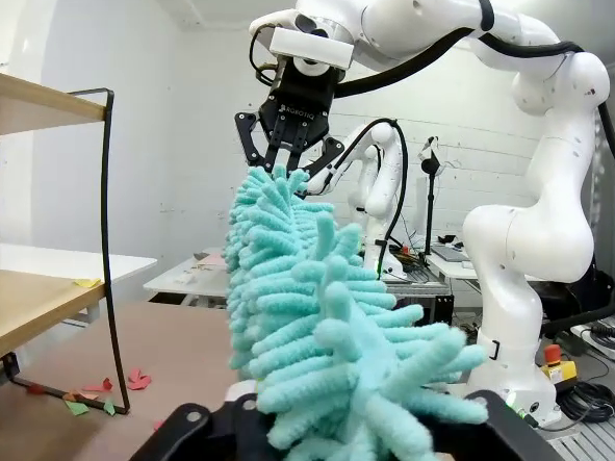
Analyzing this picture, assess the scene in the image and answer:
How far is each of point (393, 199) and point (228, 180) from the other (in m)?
1.995

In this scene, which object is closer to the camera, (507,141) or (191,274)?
(191,274)

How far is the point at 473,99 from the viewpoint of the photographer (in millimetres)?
3223

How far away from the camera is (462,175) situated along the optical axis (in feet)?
10.789

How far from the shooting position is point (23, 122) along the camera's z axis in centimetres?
28.6

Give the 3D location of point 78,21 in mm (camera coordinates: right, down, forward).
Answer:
(-1264, -1179, 1583)

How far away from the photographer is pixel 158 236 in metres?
3.107

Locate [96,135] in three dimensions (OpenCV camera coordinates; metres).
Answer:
(-1.293, -0.597, 2.015)

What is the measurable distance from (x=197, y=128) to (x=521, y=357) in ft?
10.419

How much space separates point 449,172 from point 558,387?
2.931 metres

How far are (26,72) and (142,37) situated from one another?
123.0 cm

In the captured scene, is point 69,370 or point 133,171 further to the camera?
point 133,171

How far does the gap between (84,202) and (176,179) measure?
131.3 cm

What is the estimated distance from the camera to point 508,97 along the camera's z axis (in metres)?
3.219

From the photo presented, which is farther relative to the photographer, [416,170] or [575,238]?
[416,170]

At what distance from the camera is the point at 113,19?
1.938 m

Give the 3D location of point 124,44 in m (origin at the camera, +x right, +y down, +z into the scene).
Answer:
(-1.247, -1.288, 2.148)

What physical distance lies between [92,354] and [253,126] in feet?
1.420

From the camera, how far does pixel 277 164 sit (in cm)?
34.6

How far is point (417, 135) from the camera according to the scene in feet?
10.661

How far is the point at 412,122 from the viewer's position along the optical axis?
323.8cm

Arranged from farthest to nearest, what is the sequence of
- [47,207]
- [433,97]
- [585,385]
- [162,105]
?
[433,97], [162,105], [47,207], [585,385]

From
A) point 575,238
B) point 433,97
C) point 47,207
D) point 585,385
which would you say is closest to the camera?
point 575,238
